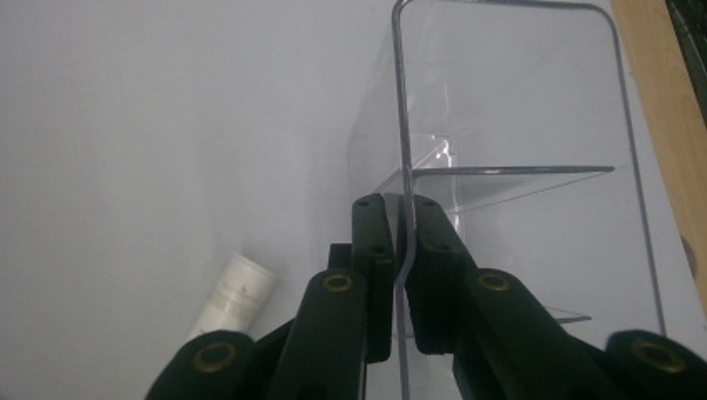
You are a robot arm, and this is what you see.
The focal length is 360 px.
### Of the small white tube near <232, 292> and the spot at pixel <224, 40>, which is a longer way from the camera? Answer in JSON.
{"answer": "spot at pixel <224, 40>"}

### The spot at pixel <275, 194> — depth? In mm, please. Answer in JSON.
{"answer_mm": 203}

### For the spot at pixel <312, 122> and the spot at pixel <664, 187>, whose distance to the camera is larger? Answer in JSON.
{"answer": "spot at pixel <664, 187>"}

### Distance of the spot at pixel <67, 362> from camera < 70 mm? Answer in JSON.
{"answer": false}

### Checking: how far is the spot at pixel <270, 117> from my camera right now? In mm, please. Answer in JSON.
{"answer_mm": 211}

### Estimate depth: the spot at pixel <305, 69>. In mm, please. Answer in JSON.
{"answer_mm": 224}

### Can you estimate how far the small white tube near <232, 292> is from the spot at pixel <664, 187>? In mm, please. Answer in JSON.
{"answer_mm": 324}

